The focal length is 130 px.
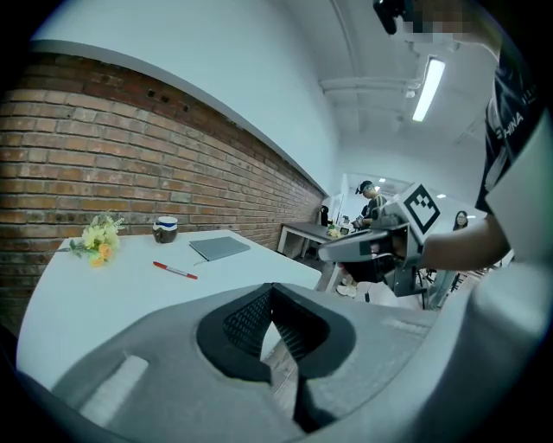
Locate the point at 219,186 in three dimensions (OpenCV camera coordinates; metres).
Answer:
(-0.346, -0.211, 0.795)

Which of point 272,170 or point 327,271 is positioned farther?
point 327,271

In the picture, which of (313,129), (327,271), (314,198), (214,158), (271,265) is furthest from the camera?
(314,198)

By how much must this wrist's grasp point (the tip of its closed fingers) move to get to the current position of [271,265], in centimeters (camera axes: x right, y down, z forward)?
(-1.2, 12.5, 37.8)

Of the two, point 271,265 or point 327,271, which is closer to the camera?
point 271,265

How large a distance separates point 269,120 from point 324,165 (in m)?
1.590

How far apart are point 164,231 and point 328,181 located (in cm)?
281.2

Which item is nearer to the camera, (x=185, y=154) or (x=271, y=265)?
(x=271, y=265)

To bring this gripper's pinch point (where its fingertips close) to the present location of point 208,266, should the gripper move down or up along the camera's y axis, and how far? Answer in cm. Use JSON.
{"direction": "down", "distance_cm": 9.6}

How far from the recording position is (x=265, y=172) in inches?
44.56

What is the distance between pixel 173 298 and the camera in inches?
8.36

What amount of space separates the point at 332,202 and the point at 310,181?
1.375 m

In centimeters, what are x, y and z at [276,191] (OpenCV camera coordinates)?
(4.3, -28.9, 135.2)

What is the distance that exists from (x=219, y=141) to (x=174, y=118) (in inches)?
11.63

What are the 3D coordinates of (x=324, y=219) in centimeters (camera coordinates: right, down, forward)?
(114.5, 0.5, 278.7)

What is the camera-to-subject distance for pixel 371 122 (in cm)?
217.7

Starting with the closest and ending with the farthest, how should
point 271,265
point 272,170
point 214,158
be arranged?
point 271,265 → point 214,158 → point 272,170

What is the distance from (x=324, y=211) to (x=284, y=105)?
229.3cm

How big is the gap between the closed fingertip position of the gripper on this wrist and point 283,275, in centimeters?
35.5

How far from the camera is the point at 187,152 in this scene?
579 mm

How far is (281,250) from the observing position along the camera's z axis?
1657 millimetres

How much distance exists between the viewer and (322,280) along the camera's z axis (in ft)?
6.184

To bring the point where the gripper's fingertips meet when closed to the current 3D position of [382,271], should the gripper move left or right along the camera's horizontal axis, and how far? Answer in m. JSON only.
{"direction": "right", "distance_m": 0.166}

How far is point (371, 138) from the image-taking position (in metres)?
2.415

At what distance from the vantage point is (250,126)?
0.733 m

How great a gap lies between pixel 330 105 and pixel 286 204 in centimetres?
205.8

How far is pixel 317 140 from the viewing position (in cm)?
160.3
